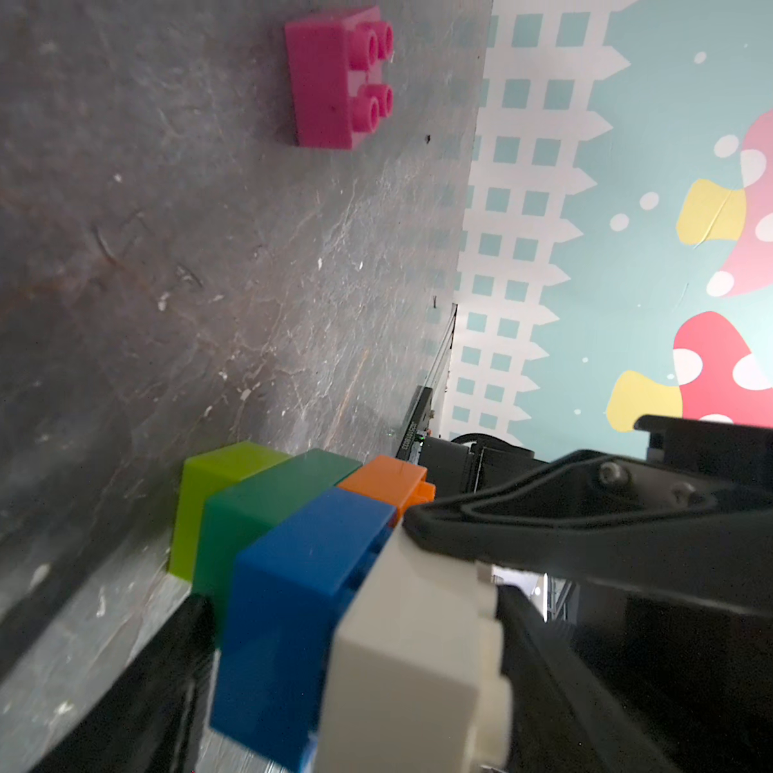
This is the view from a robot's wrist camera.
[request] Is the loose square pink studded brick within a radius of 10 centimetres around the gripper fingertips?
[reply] No.
